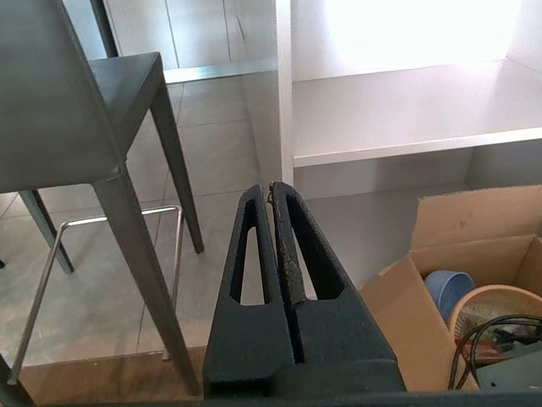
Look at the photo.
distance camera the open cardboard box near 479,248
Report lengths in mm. 738 millimetres
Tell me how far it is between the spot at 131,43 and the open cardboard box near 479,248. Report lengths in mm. 2049 millimetres
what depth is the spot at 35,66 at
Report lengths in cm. 34.5 centimetres
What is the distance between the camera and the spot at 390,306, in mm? 685 millimetres
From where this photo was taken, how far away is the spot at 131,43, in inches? 79.9 inches
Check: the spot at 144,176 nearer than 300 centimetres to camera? Yes
